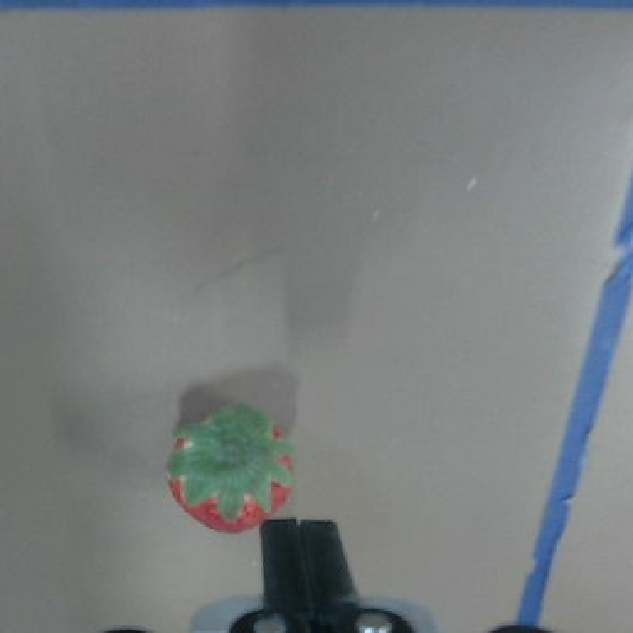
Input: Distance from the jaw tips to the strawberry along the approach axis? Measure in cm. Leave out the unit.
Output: 4.6
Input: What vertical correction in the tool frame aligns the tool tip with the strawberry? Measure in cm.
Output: 0.5 up
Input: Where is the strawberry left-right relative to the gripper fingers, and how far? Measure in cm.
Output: 1.6 to the left
